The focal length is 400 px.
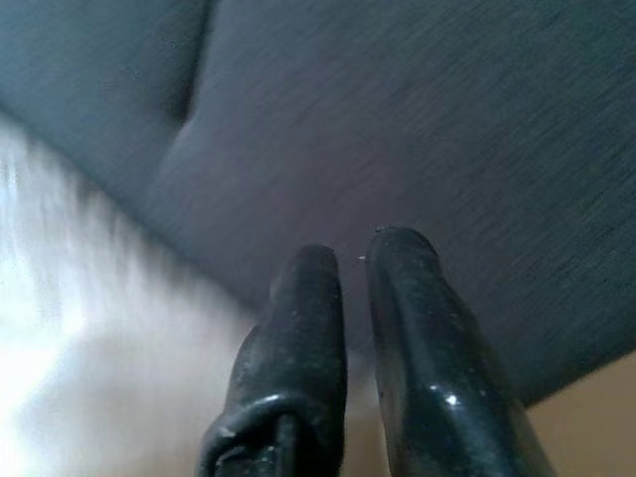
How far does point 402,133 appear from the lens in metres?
0.201

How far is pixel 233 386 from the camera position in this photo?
0.197 ft

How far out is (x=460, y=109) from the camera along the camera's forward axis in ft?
0.608

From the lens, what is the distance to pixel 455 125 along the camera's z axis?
18.9 cm

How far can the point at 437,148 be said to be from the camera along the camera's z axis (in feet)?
0.645

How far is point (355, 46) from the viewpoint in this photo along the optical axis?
193 mm

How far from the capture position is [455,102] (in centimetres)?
18.5

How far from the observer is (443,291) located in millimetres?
68

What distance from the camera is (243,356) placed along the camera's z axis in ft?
0.203
